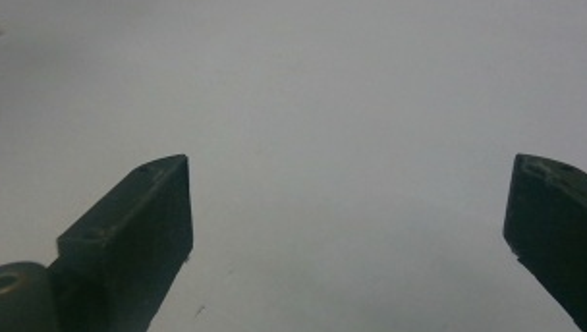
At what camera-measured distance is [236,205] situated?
0.656ft

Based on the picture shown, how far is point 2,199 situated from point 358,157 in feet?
0.62

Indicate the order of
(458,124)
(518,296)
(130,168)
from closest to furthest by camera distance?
(518,296)
(458,124)
(130,168)

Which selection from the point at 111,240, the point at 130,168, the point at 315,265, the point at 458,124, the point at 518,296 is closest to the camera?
the point at 111,240

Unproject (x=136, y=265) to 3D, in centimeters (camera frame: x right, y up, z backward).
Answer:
(-2.7, -1.7, -7.3)

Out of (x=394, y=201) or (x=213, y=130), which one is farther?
(x=213, y=130)

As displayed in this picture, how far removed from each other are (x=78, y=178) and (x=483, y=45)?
0.792 ft

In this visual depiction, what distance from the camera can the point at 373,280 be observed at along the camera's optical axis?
16.5 cm

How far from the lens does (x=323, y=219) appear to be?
7.35 inches

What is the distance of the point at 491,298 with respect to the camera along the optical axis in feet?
0.50

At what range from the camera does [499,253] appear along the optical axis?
16.2 cm

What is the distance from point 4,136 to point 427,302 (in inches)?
10.36

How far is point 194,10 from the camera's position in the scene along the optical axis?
32.7 cm

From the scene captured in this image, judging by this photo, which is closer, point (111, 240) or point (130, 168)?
point (111, 240)

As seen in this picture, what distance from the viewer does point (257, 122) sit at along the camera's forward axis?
23.3cm

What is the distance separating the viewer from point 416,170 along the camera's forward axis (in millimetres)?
194

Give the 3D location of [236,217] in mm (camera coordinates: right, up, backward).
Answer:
(-26, -23, -196)

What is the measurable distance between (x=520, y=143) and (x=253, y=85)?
0.15 meters

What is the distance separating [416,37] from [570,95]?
9.3 centimetres

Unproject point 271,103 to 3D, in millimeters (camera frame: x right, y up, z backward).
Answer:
(-13, 36, -242)

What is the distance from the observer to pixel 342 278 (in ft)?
0.55

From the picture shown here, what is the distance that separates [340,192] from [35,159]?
179 millimetres

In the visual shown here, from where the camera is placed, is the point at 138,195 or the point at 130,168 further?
the point at 130,168
